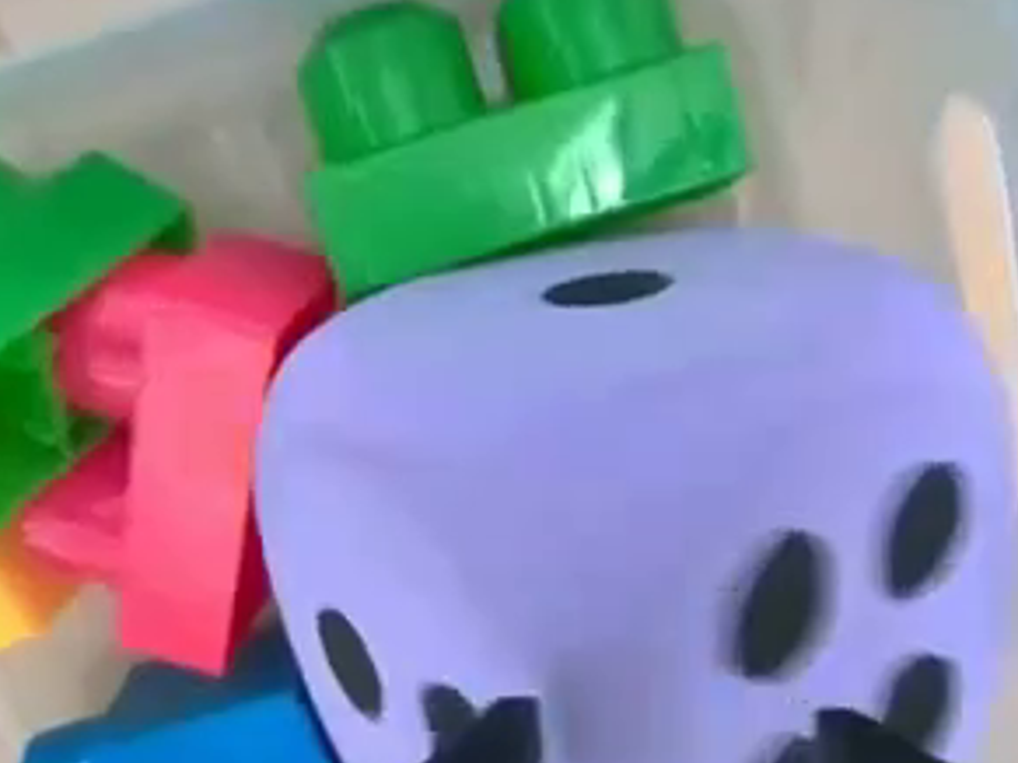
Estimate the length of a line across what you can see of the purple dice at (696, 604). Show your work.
Actual size ≈ 9.3 cm
Edges: (304, 674), (1017, 548)
Size in the image = √((1017 - 304)² + (674 - 548)²) = 724 px
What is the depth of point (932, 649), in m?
0.132
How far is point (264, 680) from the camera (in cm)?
18.9
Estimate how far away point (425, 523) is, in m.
0.121
